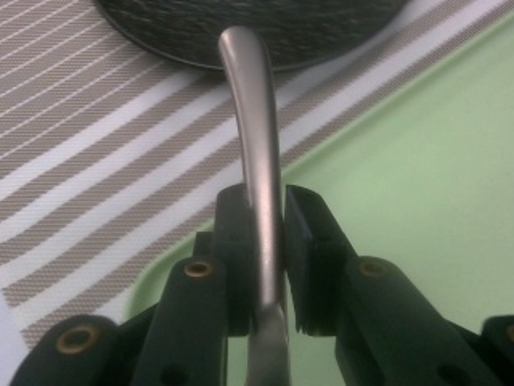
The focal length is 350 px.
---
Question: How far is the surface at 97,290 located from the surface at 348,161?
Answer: Somewhere around 5.6 in.

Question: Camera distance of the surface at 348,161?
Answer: Estimated at 7.3 in.

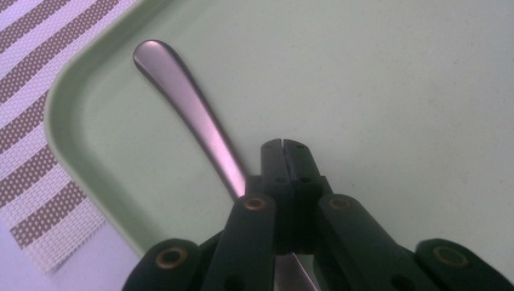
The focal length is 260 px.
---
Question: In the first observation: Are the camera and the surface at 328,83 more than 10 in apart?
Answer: no

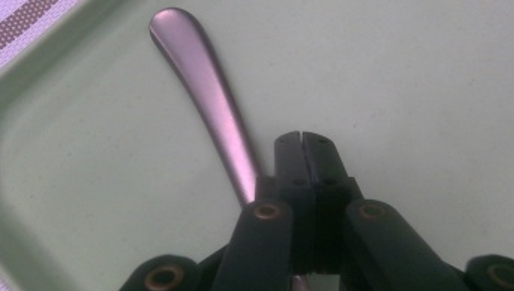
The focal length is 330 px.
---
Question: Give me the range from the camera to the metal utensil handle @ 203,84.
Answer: 4.7 in from the camera.

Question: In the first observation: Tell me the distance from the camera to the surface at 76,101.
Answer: Maybe 7.6 in.

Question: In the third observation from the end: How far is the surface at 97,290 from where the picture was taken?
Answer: It's about 6.4 in away.

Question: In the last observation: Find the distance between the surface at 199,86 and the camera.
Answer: 4.7 in from the camera.

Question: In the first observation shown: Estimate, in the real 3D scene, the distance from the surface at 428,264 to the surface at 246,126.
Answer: The distance is about 4.9 in.

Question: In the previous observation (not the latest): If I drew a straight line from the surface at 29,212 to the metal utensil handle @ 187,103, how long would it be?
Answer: About 3.4 in, straight-line.

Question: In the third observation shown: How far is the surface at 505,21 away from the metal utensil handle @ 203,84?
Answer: Around 4.8 in, point to point.

